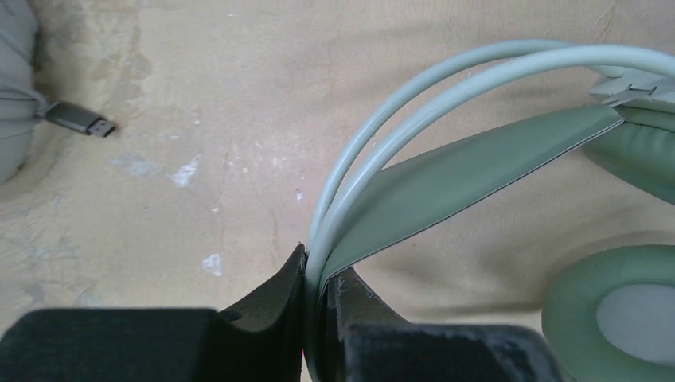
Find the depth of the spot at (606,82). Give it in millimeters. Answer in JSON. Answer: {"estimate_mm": 111}
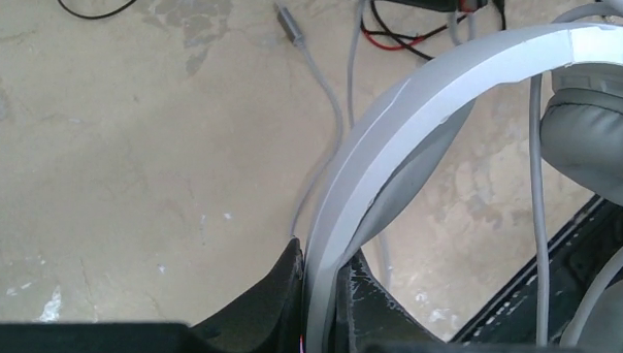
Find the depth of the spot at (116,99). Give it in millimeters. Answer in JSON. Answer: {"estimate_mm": 419}
